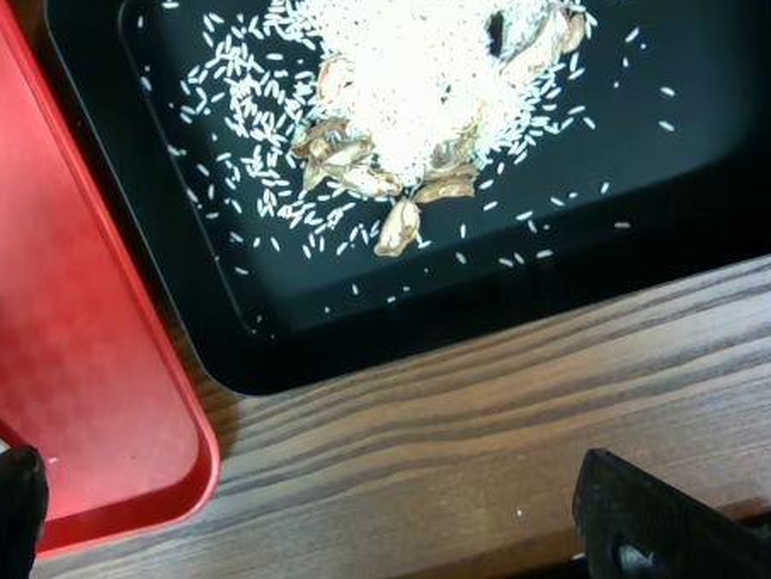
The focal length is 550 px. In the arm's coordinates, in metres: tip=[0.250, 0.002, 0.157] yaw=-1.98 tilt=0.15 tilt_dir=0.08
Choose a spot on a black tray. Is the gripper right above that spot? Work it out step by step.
Black tray: pixel (732, 188)
Going straight down, the gripper lands at: (336, 242)
Offset right in the picture ~ 0.164 m
Offset up in the picture ~ 0.029 m
Picture right, in the arm's axes = (cos(yaw), sin(yaw)) = (cos(-1.98), sin(-1.98)) = (-0.398, -0.917)
Picture up, in the arm's axes = (-sin(yaw), cos(yaw)) = (0.917, -0.398)
Move = offset right * picture right + offset up * picture up = 0.164 * (-0.398, -0.917) + 0.029 * (0.917, -0.398) = (-0.039, -0.162) m
New position = tip + move = (0.250, 0.002) + (-0.039, -0.162) = (0.211, -0.160) m
Distance to move = sqrt((-0.039)**2 + (-0.162)**2) = 0.167 m
Lined up (within 0.02 m)? 0.167 >= 0.02, so no
